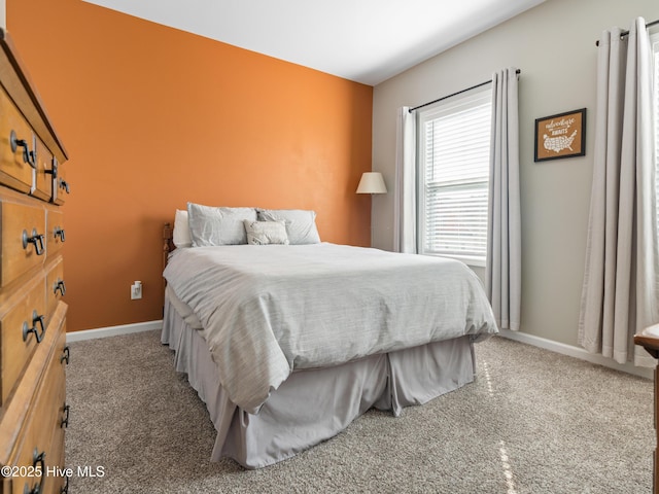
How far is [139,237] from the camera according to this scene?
3045 mm

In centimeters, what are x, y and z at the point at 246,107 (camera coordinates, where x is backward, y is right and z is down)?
(-353, -82, -138)

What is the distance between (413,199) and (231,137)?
1951 mm

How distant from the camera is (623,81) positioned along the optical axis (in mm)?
2230

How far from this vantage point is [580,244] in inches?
99.5

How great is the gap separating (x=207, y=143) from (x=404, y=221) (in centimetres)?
209

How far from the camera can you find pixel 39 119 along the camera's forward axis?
710 millimetres

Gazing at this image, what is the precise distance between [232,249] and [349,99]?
2625mm

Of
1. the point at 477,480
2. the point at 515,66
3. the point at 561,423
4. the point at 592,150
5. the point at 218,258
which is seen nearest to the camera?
the point at 477,480

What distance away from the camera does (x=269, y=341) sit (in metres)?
1.29

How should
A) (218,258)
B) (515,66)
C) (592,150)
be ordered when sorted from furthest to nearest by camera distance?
(515,66) > (592,150) > (218,258)

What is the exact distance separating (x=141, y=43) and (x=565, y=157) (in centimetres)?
347

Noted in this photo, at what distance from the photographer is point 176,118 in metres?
3.17

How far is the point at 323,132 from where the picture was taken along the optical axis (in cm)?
404

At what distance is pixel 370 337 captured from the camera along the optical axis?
157 centimetres

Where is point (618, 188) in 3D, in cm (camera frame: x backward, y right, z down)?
(-224, 181, -36)

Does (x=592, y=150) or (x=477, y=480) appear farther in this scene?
(x=592, y=150)

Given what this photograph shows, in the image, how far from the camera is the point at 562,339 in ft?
8.61

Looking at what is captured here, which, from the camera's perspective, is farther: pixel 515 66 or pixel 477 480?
pixel 515 66

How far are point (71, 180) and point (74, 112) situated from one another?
1.71 ft

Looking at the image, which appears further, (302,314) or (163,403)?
(163,403)

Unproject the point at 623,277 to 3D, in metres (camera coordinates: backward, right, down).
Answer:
(-2.18, 1.79, 0.19)

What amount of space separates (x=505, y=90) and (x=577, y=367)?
212 centimetres
